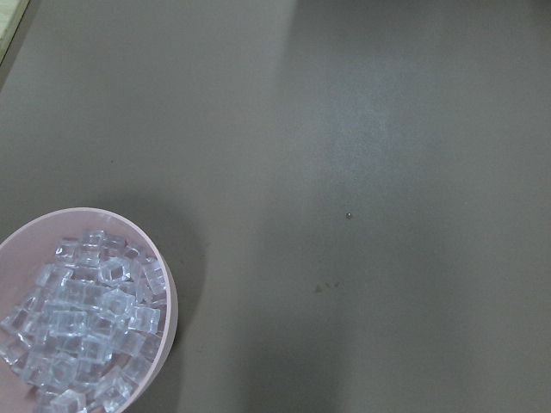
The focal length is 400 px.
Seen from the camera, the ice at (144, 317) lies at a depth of 37.9 centimetres.
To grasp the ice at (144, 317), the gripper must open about 2.6 centimetres.
